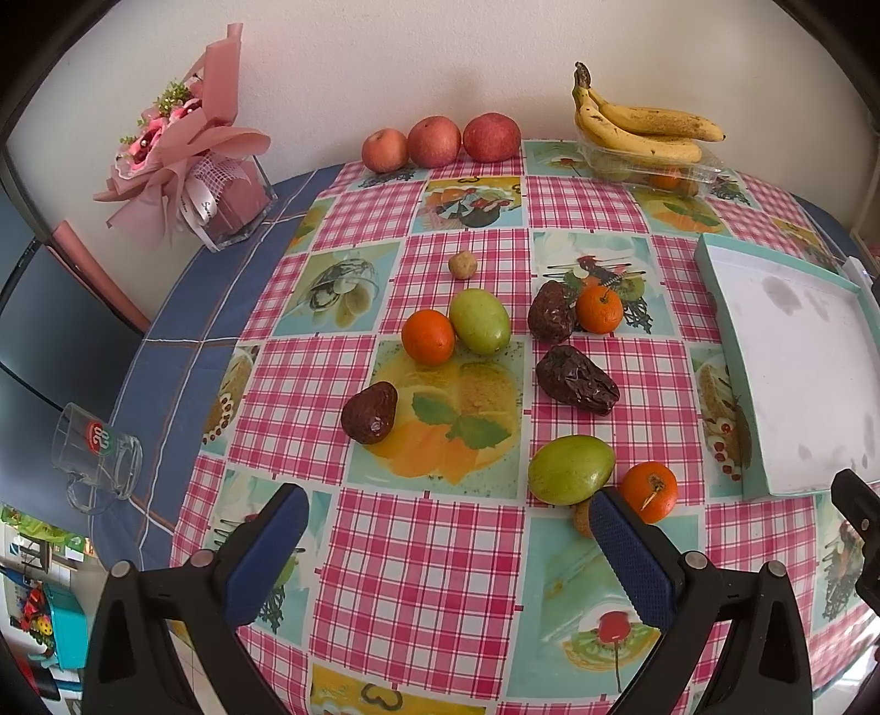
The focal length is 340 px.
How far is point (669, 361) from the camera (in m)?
0.210
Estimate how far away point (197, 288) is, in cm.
40.1
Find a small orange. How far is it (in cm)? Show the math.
Pixel: (429, 336)
Endpoints: (428, 309), (428, 365)
Apparent size = 365 − 309 = 56 px
Physical size ≈ 3.8 cm
Distance from the camera = focal length × physical size / apparent size = 340 × 3.8 / 56 = 23.1 cm
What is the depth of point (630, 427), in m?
0.198
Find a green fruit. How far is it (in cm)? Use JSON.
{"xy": [570, 467], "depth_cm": 16.4}
